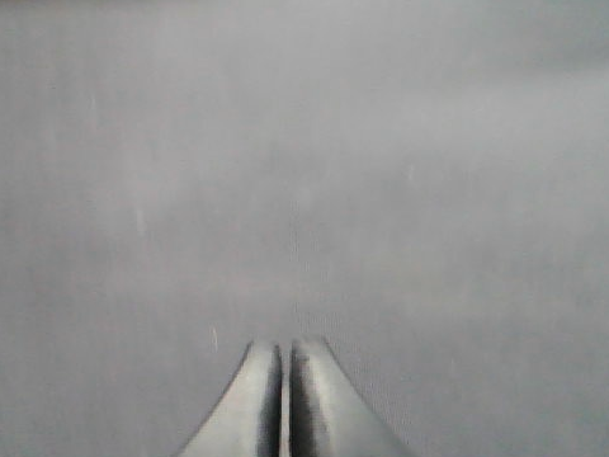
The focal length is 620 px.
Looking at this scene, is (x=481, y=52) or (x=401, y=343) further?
(x=481, y=52)

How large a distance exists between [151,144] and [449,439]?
0.391 m

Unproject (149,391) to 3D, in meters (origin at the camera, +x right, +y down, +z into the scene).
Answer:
(-0.107, 0.112, 0.429)

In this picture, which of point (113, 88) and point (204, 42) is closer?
point (113, 88)

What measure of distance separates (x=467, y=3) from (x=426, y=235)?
0.530 metres

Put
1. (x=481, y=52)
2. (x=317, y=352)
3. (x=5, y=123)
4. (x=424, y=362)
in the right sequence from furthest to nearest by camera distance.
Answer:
(x=481, y=52), (x=5, y=123), (x=424, y=362), (x=317, y=352)

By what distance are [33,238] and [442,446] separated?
0.357 m

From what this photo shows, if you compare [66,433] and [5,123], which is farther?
[5,123]

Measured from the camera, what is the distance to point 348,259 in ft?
1.772

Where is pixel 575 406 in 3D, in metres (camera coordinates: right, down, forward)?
(0.195, 0.128, 0.462)

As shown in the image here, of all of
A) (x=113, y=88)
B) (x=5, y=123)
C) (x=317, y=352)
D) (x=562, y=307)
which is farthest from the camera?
(x=113, y=88)

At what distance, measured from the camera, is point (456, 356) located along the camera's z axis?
48.2 cm

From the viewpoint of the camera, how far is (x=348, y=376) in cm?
45.8

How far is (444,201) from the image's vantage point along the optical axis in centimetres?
61.1

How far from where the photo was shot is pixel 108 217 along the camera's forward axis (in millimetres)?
542

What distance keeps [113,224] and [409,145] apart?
1.047 ft

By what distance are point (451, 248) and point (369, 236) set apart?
0.073m

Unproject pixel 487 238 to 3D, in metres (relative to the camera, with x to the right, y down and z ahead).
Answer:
(0.168, 0.009, 0.581)

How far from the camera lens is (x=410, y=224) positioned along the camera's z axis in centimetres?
58.2

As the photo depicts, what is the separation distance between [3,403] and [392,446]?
400mm

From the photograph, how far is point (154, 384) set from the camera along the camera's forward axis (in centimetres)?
43.4

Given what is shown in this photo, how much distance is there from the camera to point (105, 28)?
30.63 inches

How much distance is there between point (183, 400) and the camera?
42.8cm
